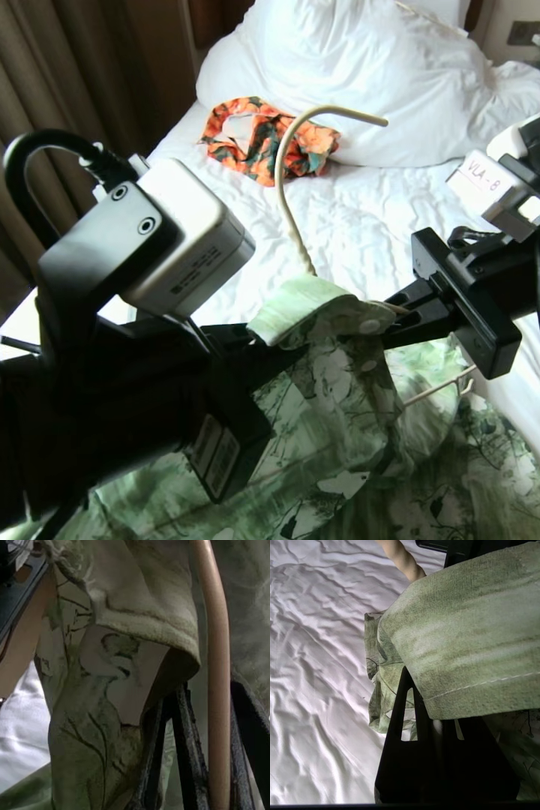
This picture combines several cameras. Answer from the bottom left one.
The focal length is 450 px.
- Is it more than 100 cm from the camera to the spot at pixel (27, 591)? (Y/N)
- N
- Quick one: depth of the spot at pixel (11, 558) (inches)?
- around 22.7 in
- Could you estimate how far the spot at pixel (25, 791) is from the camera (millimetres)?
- around 381 mm
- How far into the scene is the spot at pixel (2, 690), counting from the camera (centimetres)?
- around 55.6 cm
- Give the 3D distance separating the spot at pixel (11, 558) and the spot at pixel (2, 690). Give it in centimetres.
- around 16.4 cm
